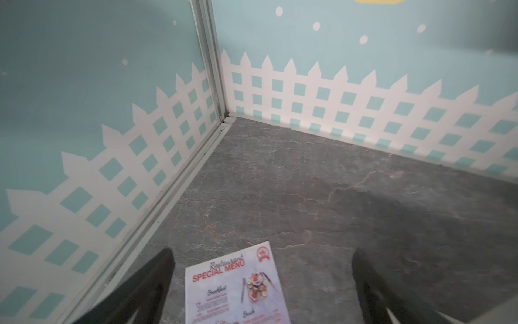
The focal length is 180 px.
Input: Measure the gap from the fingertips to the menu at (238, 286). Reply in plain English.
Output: Around 22.5 cm to the menu at (238, 286).
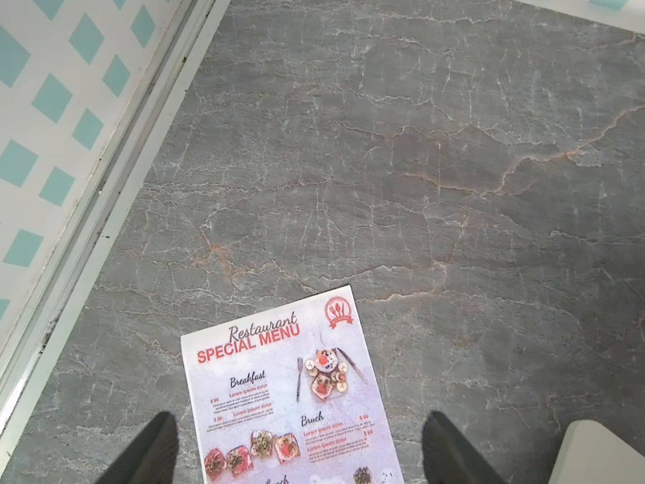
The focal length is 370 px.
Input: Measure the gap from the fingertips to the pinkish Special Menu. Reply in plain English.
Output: Around 19.5 cm to the pinkish Special Menu.
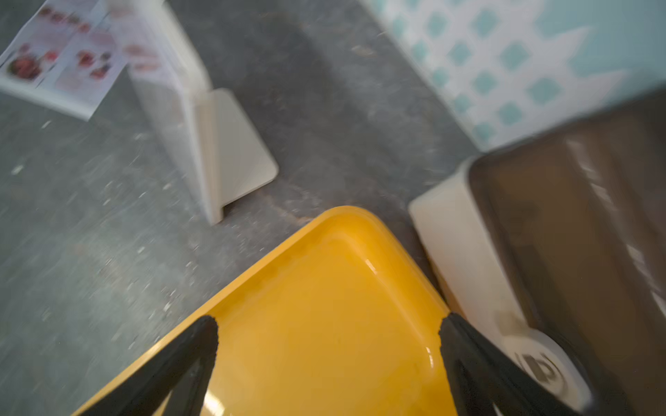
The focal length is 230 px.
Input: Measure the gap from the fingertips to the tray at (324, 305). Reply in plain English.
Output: Around 21.4 cm to the tray at (324, 305).
